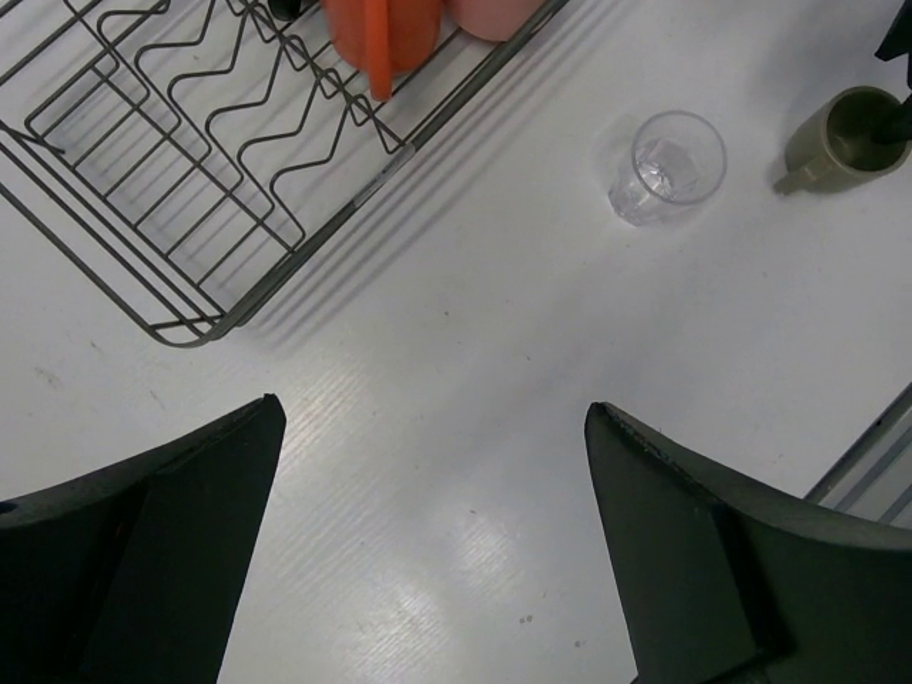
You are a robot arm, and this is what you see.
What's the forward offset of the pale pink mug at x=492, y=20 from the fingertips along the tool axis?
roughly 34.1 cm
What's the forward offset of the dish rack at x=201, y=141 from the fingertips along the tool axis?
roughly 29.2 cm
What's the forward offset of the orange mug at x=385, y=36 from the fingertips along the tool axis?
roughly 27.2 cm
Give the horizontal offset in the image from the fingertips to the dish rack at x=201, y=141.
left 18.4 cm
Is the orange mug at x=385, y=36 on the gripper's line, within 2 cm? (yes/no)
no
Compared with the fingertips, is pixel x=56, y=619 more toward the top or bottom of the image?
bottom
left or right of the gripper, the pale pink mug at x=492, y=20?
right
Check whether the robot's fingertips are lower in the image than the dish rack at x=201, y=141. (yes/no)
yes
